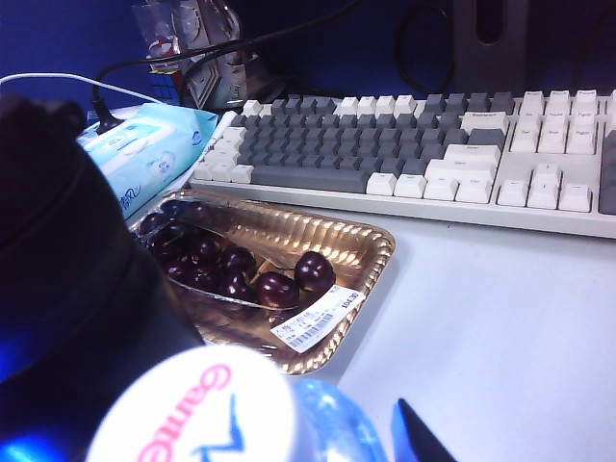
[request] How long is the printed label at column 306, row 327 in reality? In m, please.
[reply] 0.058 m
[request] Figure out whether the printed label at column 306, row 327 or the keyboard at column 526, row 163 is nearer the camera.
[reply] The printed label
